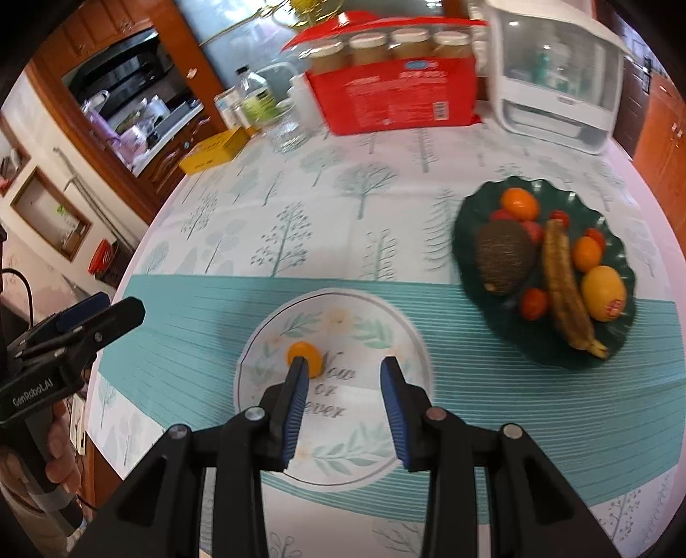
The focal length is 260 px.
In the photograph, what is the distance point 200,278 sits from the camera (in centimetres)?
35.5

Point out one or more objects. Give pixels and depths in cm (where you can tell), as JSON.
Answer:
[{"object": "banana", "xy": [562, 283], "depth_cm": 17.5}, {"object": "white flowered plate", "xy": [386, 344], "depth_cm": 24.0}, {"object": "sticker", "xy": [614, 308]}, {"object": "dark green plate", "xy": [480, 202], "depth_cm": 25.8}, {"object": "brown rough fruit", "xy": [506, 253], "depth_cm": 19.2}]

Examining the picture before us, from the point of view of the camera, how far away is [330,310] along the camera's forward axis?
0.27 m

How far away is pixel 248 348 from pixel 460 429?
0.25 meters

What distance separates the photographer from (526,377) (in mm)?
186

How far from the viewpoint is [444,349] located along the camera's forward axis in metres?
0.22

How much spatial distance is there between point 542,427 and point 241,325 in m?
0.34

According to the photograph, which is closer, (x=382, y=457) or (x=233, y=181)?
(x=382, y=457)

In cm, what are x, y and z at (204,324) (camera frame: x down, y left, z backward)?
(3.9, 18.4, -31.1)

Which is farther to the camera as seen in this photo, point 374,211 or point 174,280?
point 174,280

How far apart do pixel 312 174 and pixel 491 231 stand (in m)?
0.30

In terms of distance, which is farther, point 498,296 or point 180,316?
point 180,316

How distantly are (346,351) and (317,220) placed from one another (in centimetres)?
18.3

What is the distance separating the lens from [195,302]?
0.33 metres

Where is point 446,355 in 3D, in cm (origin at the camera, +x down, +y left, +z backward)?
(5.4, -9.3, -22.0)

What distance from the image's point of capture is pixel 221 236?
1.268 ft

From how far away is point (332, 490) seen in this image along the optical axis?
7.34 inches

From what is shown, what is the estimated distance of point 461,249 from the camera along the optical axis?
23.5 centimetres
